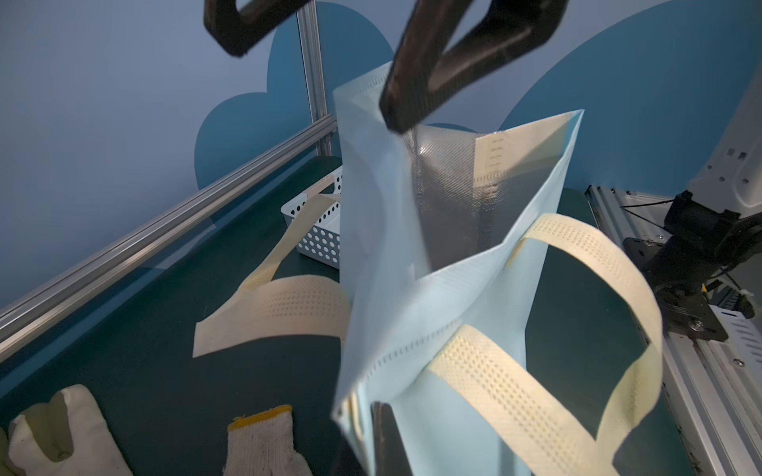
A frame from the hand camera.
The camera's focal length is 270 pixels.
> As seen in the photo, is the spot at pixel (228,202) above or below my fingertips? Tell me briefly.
In the photo, the spot at pixel (228,202) is above the fingertips.
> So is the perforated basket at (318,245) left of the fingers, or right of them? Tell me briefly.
It's left for the perforated basket at (318,245).
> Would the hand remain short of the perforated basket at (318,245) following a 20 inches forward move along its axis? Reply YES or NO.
NO
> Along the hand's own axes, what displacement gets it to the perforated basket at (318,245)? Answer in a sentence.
Move the gripper 3.6 inches left, 3.5 inches down and 12.7 inches forward.
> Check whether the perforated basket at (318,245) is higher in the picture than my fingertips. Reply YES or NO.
YES.
